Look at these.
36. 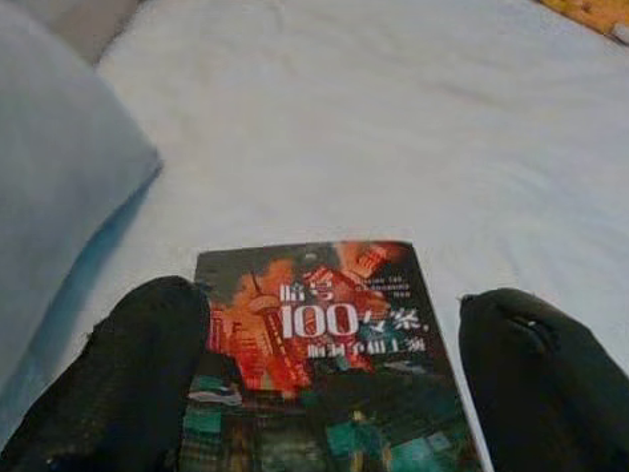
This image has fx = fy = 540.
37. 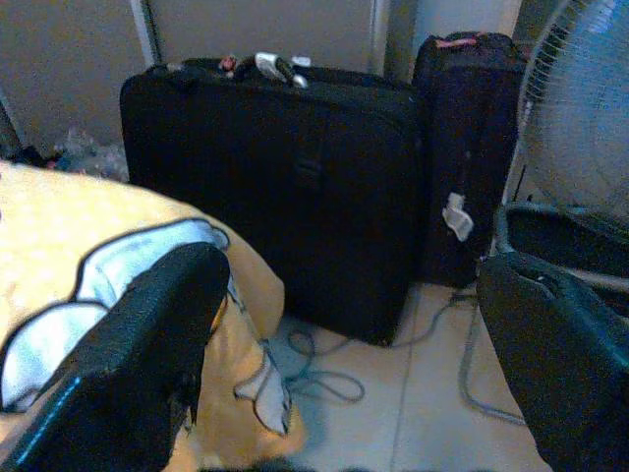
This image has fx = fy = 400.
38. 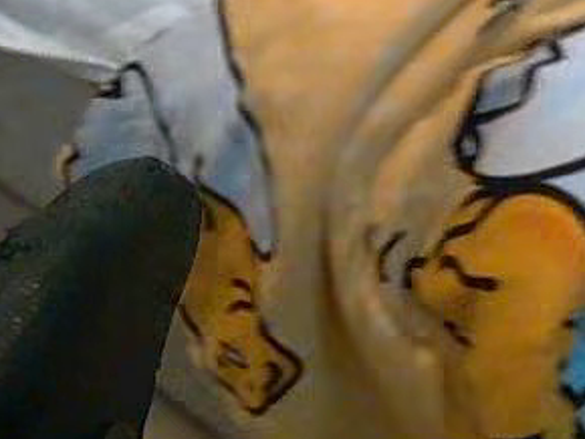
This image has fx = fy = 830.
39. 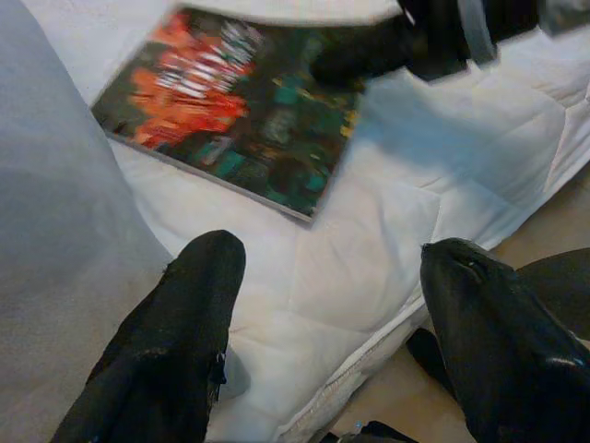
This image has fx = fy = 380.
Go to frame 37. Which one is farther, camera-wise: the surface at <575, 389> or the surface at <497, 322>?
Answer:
The surface at <497, 322>.
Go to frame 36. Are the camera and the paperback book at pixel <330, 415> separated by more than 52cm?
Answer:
No.
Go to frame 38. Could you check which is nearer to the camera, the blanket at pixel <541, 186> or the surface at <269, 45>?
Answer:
The blanket at pixel <541, 186>.
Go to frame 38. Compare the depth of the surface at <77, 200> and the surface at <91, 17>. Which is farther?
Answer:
The surface at <91, 17>.
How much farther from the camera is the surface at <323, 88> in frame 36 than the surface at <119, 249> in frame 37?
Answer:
28cm.
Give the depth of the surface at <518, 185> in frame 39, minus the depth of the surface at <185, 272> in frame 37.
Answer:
23cm.
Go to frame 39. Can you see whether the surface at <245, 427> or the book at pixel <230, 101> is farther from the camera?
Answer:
The book at pixel <230, 101>.
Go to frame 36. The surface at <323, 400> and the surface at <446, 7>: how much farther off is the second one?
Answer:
66cm.
